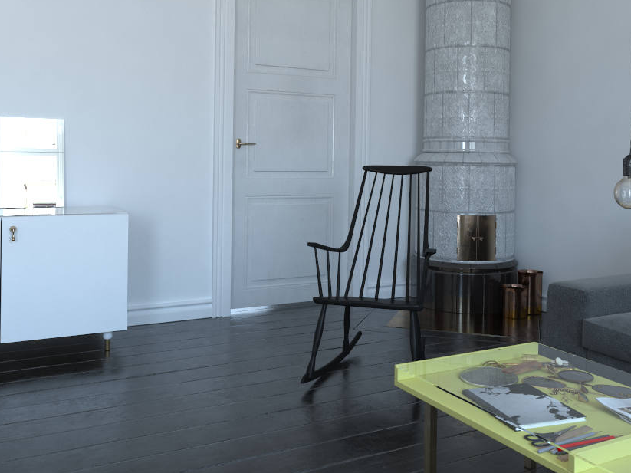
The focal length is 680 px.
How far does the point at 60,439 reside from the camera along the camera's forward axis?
2.59 meters

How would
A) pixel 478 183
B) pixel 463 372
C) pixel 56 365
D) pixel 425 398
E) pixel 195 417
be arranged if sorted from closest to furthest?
1. pixel 425 398
2. pixel 195 417
3. pixel 56 365
4. pixel 478 183
5. pixel 463 372

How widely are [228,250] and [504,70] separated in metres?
2.25

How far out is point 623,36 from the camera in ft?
13.0

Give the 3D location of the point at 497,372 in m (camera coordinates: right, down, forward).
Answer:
(2.65, 1.95, 10.01)

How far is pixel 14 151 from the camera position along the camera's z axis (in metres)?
3.79

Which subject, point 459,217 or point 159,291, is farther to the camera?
point 459,217

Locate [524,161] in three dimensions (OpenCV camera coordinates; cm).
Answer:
(150, -54, 478)

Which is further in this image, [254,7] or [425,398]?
[254,7]

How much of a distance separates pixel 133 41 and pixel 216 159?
0.89 m

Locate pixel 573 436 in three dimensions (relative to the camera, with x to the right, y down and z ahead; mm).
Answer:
(3598, 2764, 9668)

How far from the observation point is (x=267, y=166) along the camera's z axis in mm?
4581

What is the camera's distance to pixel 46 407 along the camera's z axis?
290cm

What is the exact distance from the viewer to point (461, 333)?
162 inches

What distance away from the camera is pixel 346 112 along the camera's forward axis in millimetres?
4818

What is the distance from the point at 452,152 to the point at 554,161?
2.27 ft

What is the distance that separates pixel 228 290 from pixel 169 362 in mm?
1025

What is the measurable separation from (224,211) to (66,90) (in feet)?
3.96

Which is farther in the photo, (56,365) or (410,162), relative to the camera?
(410,162)

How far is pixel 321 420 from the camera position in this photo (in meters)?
2.78

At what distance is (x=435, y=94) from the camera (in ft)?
15.2

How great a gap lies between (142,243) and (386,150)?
1868mm

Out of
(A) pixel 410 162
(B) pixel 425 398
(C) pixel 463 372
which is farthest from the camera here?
(C) pixel 463 372
